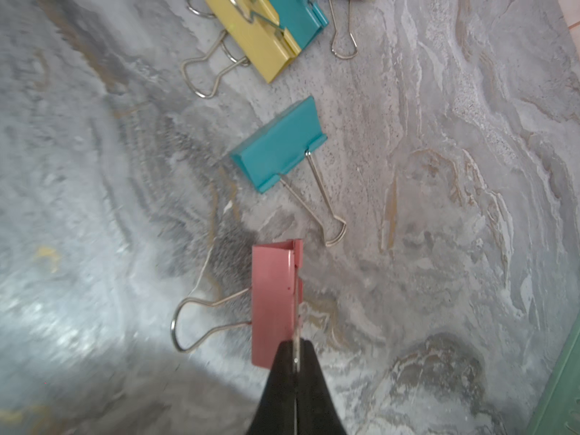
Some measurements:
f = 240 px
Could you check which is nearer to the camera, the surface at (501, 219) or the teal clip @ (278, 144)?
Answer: teal clip @ (278, 144)
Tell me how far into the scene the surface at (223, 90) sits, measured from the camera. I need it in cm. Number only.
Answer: 13.2
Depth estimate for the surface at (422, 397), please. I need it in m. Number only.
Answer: 0.194
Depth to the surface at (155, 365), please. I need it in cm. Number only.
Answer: 12.8
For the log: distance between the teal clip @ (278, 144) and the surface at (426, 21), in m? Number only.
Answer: 0.154
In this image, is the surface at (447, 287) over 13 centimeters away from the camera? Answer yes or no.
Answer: Yes.
